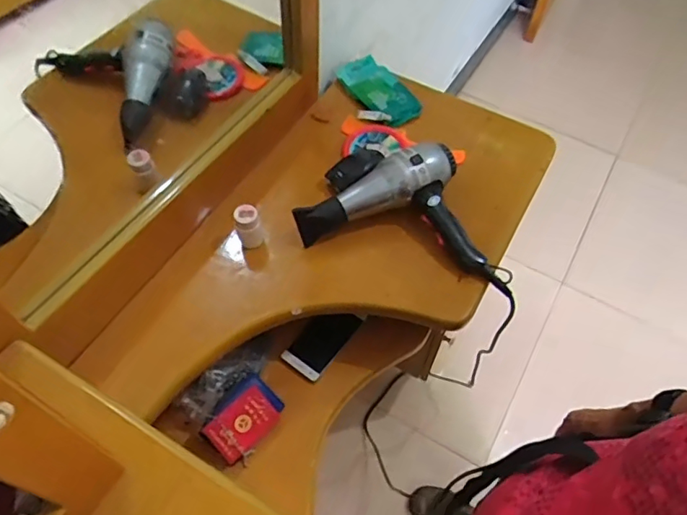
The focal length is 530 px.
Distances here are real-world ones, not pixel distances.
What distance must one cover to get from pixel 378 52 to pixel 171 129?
1586mm

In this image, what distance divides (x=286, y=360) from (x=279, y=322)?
10.2 cm

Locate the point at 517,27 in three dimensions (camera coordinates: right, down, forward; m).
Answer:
(0.720, -0.951, 2.186)

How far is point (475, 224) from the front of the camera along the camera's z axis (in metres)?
1.03

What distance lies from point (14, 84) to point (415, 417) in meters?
1.63

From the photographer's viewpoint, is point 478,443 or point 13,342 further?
point 478,443

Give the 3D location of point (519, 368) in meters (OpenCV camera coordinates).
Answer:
(0.465, 0.293, 1.393)

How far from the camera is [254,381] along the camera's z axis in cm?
77.8

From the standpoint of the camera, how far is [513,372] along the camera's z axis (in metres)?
1.39

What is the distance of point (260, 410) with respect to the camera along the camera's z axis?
765mm

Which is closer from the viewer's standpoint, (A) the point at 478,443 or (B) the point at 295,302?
(B) the point at 295,302

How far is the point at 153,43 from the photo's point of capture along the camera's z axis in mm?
916

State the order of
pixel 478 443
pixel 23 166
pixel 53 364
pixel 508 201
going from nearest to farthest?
pixel 53 364, pixel 508 201, pixel 478 443, pixel 23 166

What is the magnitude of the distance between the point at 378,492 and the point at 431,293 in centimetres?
66.2

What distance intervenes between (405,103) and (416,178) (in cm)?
22.3

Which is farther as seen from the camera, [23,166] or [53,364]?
[23,166]

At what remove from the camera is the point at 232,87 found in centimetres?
97.4

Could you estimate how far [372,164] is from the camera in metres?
0.84

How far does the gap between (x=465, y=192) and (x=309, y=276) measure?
371mm

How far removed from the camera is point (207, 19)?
3.582ft

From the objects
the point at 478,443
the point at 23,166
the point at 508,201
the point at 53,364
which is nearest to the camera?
the point at 53,364

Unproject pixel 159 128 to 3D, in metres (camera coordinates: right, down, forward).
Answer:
(-0.307, -0.215, 0.901)

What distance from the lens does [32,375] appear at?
54.5cm
